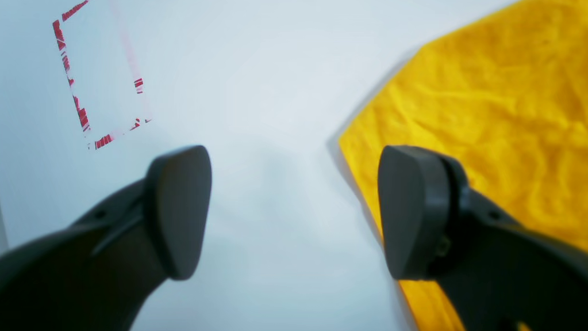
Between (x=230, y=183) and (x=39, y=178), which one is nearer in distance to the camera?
(x=230, y=183)

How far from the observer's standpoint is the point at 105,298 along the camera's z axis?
0.069 m

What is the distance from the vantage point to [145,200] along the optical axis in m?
0.080

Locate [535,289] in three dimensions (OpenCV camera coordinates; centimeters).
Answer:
(4.7, 2.4, 5.7)

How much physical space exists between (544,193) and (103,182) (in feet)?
1.193

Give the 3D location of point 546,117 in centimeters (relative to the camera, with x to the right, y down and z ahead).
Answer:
(15.5, -3.0, 18.8)

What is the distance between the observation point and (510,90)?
7.67 inches

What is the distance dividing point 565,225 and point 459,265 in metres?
0.158

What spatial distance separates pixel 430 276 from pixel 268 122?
0.624 feet

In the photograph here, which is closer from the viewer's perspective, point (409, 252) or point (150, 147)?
point (409, 252)

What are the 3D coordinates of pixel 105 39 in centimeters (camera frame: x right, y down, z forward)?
(-19.0, -12.7, 32.8)

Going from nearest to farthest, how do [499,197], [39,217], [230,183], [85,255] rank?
[85,255], [499,197], [230,183], [39,217]

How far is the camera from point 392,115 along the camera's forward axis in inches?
8.28

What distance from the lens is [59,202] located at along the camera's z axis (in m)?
0.331

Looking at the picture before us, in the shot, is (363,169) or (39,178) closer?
(363,169)

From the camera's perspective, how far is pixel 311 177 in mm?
237

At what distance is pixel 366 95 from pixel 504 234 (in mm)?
176

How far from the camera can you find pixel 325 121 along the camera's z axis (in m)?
0.238

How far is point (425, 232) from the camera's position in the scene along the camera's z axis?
0.250ft

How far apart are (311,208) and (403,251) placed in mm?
151

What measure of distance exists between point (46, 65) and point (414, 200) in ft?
1.396

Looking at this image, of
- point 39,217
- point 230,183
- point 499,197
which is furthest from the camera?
point 39,217

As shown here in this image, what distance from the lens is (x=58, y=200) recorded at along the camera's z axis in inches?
13.05
